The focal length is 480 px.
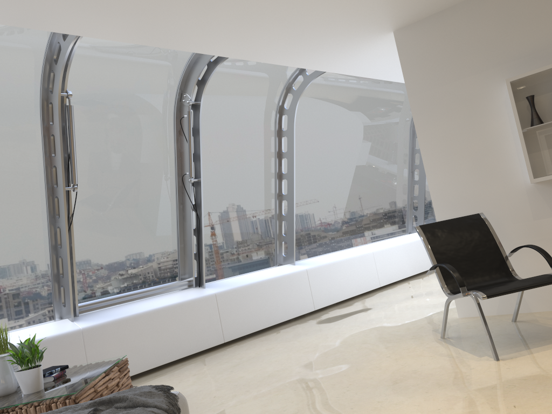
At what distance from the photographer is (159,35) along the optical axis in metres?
3.91

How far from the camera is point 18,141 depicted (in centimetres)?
446

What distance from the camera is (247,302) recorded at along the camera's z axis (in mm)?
5813

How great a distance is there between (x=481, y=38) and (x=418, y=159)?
5052mm

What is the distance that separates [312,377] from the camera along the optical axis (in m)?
3.63

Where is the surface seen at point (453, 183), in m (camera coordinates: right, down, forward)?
(1.69, -0.23, 4.56)

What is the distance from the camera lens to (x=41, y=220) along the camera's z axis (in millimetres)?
4664

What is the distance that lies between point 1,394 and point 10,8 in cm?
253

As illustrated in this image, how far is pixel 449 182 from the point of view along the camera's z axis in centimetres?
459

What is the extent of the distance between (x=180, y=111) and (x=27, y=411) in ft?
11.8

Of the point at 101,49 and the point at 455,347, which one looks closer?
the point at 455,347

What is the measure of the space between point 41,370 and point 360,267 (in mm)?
5104

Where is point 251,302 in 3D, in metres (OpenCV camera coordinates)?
(-0.30, 1.16, 5.85)

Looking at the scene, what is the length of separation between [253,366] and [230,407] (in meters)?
1.01

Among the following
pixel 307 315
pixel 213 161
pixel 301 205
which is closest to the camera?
pixel 213 161

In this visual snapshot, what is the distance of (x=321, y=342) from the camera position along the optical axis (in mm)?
4770

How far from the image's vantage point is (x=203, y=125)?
230 inches

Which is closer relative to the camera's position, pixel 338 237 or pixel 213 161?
pixel 213 161

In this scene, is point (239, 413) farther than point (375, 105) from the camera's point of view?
No

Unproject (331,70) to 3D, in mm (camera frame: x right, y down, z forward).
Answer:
(646, -1597, 5588)

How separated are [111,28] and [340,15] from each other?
1943 millimetres

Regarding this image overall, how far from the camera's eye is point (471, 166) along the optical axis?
14.6 ft

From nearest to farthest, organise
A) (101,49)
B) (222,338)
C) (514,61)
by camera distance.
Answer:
1. (514,61)
2. (101,49)
3. (222,338)
